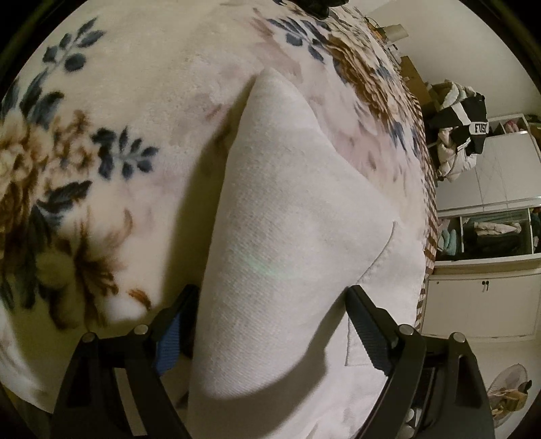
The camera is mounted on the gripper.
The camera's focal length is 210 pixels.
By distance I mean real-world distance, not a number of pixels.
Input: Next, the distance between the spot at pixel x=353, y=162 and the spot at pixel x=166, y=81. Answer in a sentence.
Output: Taking depth into account, the spot at pixel x=353, y=162 and the spot at pixel x=166, y=81 are 0.153 m apart.
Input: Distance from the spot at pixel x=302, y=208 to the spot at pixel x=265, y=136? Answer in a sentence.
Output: Taking depth into account, the spot at pixel x=265, y=136 and the spot at pixel x=302, y=208 are 0.038 m apart.
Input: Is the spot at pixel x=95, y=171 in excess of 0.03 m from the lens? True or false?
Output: true
